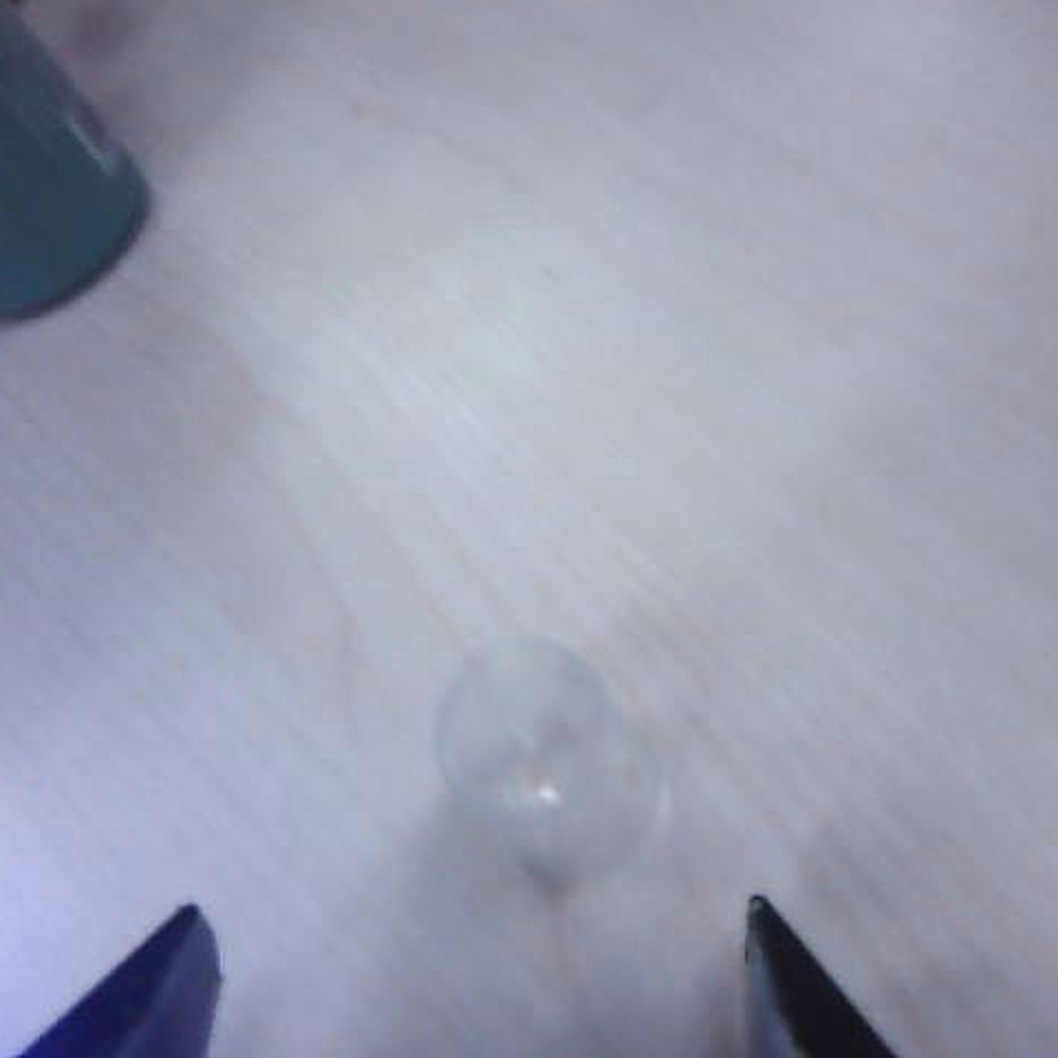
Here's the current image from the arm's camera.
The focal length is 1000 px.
To grasp the lid, the gripper must open about 0.9 inches.
At full length, the lid measures close to 1.4 inches.
